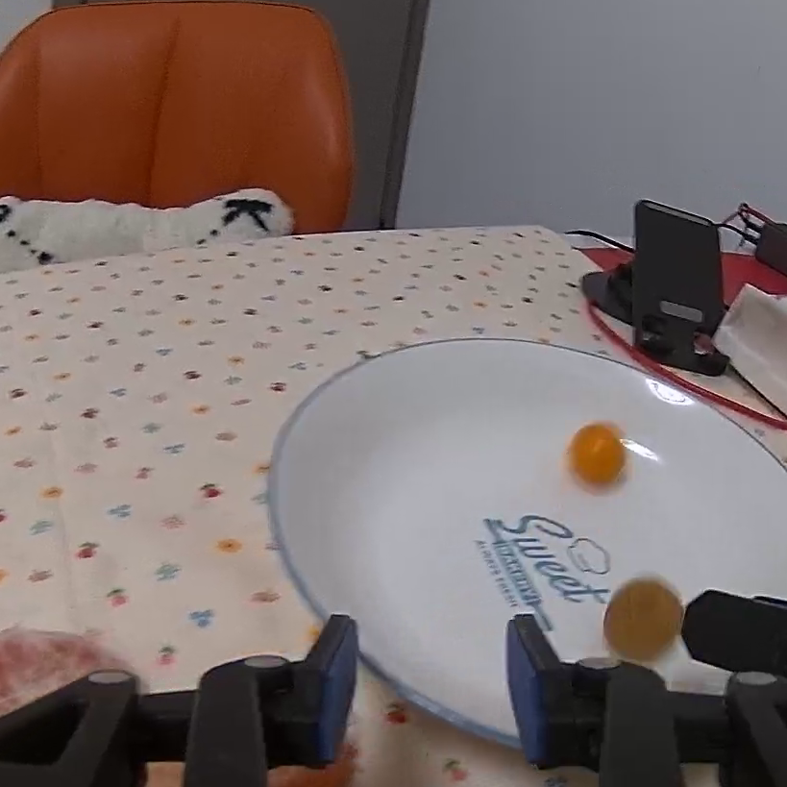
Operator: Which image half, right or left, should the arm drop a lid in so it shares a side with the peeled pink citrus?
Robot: left
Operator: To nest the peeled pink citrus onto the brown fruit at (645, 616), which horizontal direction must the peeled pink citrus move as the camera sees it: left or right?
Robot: right
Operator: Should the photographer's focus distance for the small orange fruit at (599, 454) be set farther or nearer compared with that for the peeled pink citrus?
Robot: farther
